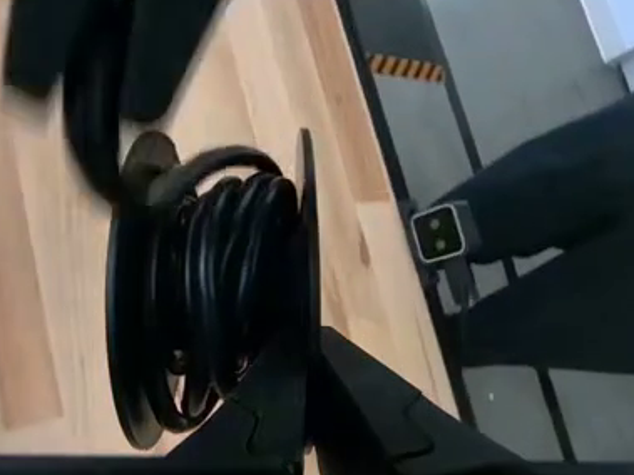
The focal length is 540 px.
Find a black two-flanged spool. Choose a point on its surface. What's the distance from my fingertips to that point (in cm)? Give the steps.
Where the fingertips would meet: at (306, 351), depth ≈ 11.0 cm
Black two-flanged spool: at (213, 251), depth ≈ 11.1 cm
Ahead = object depth − fingertip depth = 11.1 − 11.0 = 0.1 cm
Right of the fingertips ≈ -1.9 cm
Down from the fingertips ≈ -2.0 cm
Total distance = √(ahead² + right² + down²) = √(0.1² + (-1.9)² + (-2.0)²) = 2.8 cm
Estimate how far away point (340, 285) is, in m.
0.431
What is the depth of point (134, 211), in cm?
11.3
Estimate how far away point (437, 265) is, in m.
0.468
